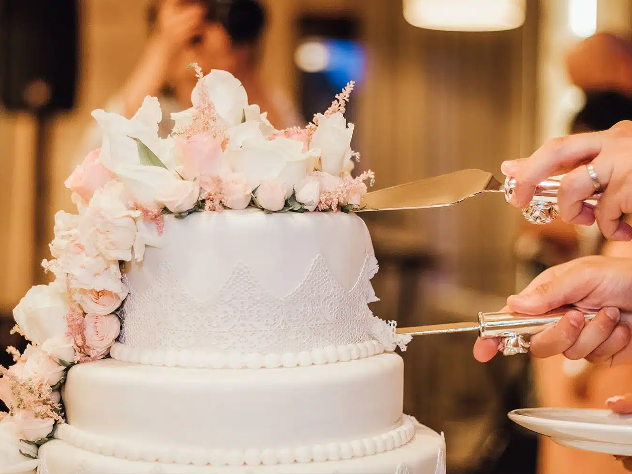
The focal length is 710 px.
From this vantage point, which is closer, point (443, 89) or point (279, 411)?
point (279, 411)

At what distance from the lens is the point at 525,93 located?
4.11 metres

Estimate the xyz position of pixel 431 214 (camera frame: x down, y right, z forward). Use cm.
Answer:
(-13, 66, 407)

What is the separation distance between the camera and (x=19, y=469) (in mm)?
1419

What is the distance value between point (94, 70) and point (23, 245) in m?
1.07

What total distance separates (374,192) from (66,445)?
86 centimetres

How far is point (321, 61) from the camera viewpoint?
13.5 feet

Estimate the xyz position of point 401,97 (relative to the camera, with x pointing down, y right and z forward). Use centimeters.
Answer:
(-81, 50, 413)

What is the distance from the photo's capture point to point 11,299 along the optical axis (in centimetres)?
393

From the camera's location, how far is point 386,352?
1557 millimetres

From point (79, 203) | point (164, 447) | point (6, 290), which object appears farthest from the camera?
point (6, 290)

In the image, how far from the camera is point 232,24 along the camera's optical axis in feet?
13.5

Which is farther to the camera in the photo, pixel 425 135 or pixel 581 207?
pixel 425 135

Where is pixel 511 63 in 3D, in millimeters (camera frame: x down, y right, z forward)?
(-1008, 1139, 4118)

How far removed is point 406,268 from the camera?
405 cm

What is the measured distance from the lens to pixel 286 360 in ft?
4.36

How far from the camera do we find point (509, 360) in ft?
13.2

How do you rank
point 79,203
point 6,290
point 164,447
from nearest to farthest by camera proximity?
point 164,447
point 79,203
point 6,290

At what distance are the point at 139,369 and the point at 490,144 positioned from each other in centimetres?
315

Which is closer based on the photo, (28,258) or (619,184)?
(619,184)

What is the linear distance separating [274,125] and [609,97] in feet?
6.29

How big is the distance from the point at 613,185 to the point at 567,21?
3071 millimetres

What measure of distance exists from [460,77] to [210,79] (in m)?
2.93
